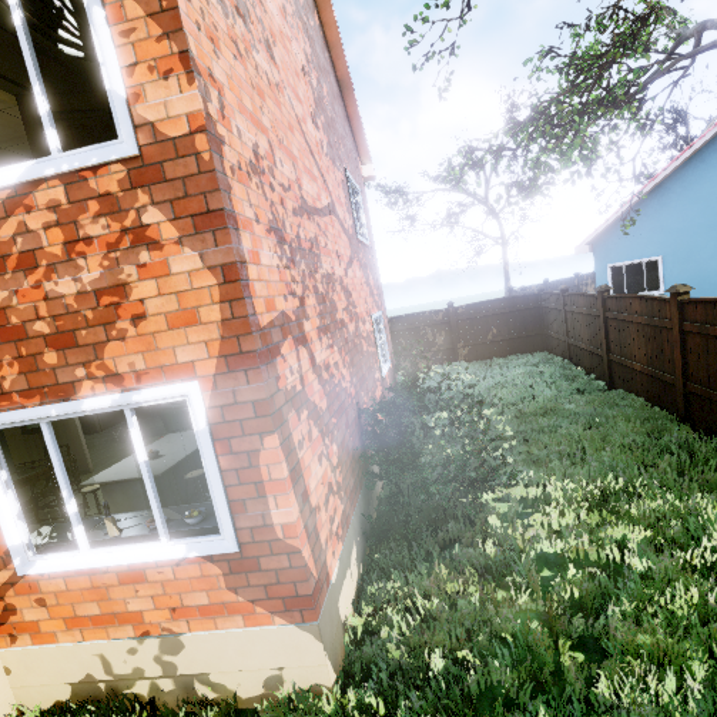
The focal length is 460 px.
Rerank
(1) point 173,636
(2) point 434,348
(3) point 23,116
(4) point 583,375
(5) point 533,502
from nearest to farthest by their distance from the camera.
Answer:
(1) point 173,636 → (3) point 23,116 → (5) point 533,502 → (4) point 583,375 → (2) point 434,348

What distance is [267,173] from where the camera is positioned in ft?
14.2

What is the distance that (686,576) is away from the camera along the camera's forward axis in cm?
431

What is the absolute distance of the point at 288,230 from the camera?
185 inches

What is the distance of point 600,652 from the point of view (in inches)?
144

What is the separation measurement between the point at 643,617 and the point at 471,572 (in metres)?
1.83

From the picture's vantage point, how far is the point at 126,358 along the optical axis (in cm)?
353

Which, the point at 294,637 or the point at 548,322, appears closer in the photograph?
the point at 294,637

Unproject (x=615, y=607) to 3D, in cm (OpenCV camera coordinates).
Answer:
(228, 222, 385)

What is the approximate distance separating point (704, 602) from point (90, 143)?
7.51 meters

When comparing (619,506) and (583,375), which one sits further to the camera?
(583,375)

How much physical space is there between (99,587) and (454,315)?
15.2 metres

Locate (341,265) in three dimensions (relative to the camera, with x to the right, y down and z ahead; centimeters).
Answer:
(-25, -145, 730)

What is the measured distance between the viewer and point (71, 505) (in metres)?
3.83

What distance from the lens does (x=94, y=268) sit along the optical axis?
3.46 meters

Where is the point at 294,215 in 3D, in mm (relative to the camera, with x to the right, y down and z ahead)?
(-674, -1525, 5013)

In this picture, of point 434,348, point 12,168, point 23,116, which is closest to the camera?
point 12,168

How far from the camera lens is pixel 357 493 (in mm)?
5763

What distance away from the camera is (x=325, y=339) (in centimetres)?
548

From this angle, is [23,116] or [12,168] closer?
[12,168]

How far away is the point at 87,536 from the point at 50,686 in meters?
1.44

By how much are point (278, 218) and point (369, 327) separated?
16.6 ft

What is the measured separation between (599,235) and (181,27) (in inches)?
735
